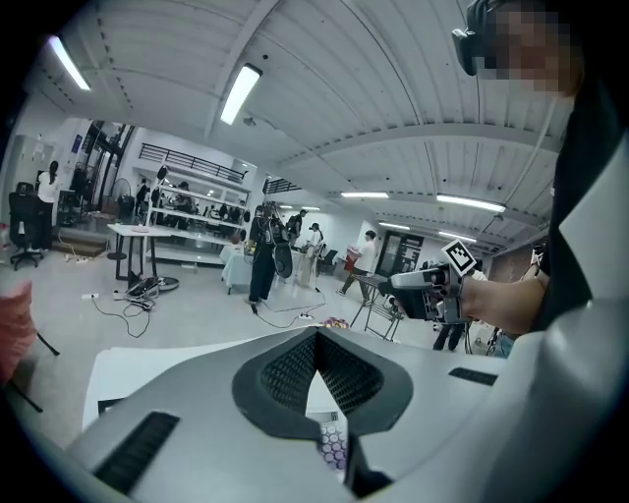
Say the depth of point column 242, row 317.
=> Looks like 1.72 metres.
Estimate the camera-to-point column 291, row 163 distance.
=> I'd say 3.20 metres.
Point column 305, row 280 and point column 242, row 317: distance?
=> I get 2.01 metres.
